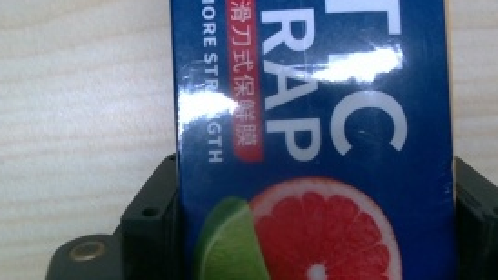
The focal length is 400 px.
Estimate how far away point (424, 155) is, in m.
0.078
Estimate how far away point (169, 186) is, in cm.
8.3
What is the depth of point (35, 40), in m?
0.120
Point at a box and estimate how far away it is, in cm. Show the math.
Position in the image: (315, 140)
Edge pixels: (179, 155), (451, 144)
Apparent size = √((451 − 179)² + (155 − 144)²) = 272 px
Actual size ≈ 5.4 cm
Depth = focal length × actual size / apparent size = 400 × 5.4 / 272 = 7.9 cm
